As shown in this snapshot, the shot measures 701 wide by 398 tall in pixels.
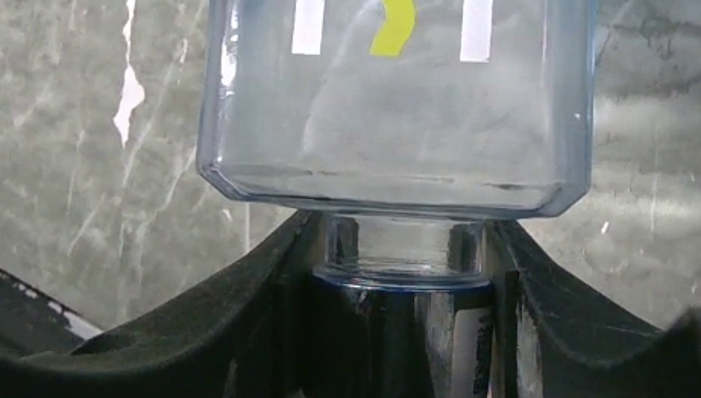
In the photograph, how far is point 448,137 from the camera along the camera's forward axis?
0.090 meters

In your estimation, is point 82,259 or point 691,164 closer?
point 691,164

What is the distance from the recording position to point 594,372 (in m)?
0.048

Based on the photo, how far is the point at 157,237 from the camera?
331 mm

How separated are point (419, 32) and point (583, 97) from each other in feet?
0.083

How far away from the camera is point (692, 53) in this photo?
0.179 m

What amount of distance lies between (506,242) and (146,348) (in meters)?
0.064

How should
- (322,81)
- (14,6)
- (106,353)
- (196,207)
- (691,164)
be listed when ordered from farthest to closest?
(14,6) → (196,207) → (691,164) → (322,81) → (106,353)

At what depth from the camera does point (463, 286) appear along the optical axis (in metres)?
0.104

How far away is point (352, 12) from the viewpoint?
9.2cm

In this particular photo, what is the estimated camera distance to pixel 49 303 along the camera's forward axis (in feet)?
1.291

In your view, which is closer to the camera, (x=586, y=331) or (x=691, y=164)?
(x=586, y=331)

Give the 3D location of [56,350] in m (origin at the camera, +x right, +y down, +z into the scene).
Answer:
(-0.162, 0.083, 0.397)

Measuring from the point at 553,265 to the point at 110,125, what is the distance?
0.908ft

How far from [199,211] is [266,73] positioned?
22.4 cm

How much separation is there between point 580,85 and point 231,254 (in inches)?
9.19

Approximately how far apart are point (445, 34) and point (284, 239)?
0.169ft

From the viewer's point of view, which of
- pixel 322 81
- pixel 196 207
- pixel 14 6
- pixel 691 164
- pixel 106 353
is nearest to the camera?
pixel 106 353

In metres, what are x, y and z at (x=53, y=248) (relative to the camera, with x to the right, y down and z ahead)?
(-0.158, 0.025, 0.381)

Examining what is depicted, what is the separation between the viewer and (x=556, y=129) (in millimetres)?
89

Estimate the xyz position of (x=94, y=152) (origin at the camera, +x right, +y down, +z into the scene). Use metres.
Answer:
(-0.126, -0.024, 0.344)

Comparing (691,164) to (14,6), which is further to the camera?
(14,6)

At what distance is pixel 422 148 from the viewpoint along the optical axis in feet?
0.299
